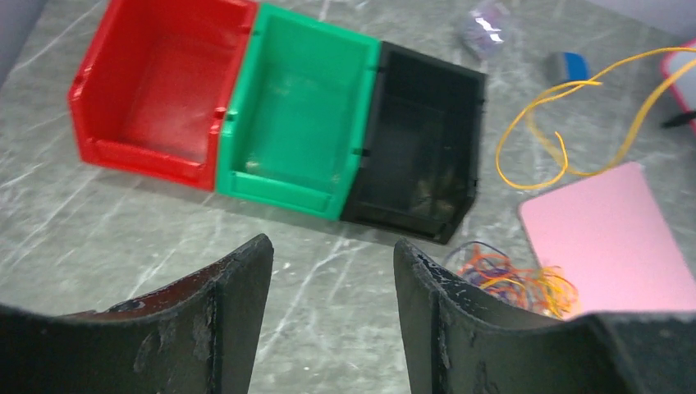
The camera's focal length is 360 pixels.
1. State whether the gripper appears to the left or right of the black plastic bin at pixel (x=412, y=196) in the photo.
left
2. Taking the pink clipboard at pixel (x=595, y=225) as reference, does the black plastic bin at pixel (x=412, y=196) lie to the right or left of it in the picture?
left
